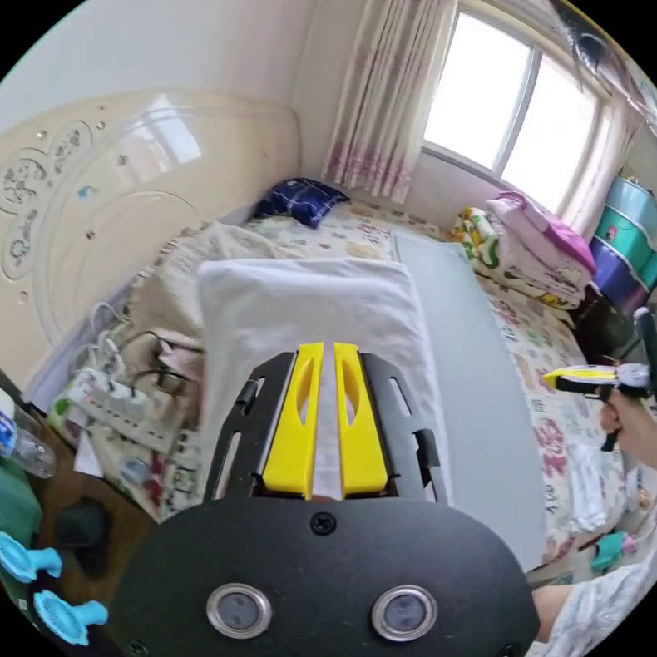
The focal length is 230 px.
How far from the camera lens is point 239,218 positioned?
3.790ft

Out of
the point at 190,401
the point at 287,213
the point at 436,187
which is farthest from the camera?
the point at 436,187

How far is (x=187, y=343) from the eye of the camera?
0.53 metres

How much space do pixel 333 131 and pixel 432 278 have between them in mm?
1400

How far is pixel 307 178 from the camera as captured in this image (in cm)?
165.6

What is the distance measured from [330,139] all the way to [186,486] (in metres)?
2.22

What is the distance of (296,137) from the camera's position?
152.1 cm

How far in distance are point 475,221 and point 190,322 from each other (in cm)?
180.0

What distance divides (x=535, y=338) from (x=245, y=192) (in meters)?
1.83

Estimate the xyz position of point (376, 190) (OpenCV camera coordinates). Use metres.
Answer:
(0.380, -1.107, 1.667)

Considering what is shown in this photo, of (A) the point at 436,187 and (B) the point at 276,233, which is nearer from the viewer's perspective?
(B) the point at 276,233

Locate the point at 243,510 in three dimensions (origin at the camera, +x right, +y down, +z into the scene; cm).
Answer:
(-2.1, 4.5, 4.5)

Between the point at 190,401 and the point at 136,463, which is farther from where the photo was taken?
the point at 190,401

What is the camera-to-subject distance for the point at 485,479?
47.1cm

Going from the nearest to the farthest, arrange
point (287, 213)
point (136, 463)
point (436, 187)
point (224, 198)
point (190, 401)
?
point (136, 463) → point (190, 401) → point (224, 198) → point (287, 213) → point (436, 187)

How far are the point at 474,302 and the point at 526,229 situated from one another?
2.106ft

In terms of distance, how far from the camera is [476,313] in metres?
1.00

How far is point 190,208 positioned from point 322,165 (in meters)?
1.39

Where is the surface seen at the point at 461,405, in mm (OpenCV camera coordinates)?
(416, 234, 632)

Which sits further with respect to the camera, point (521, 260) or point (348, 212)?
point (348, 212)

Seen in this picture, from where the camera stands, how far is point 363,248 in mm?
1216

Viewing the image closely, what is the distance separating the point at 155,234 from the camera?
635mm

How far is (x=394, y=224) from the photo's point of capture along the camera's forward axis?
1641 mm
